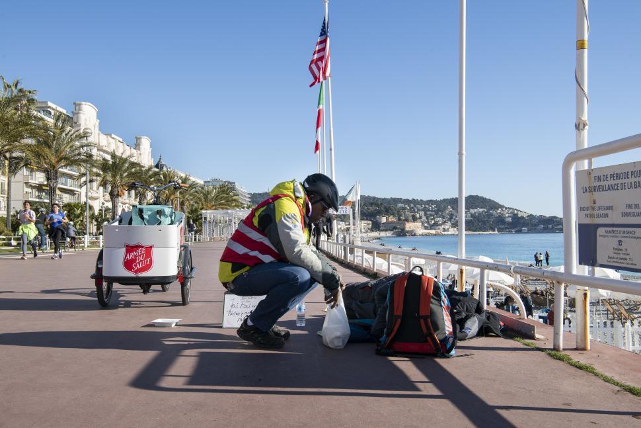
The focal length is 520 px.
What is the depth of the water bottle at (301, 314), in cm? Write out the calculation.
Edge pixels: (301, 301), (301, 327)
Real size ≈ 29.0 cm
Size in the image = 327 - 301 = 26 px
Distance from the camera = focal length · real size / size in the image = 520 · 29.0 / 26 = 580.0 cm
